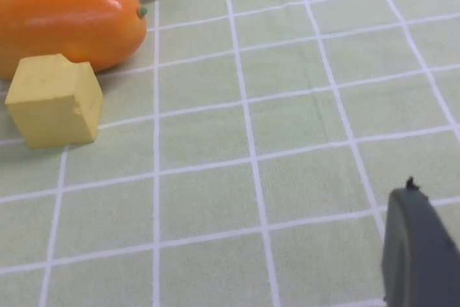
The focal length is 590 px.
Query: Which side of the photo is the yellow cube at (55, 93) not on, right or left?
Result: right
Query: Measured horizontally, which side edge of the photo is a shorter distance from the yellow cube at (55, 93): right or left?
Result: left
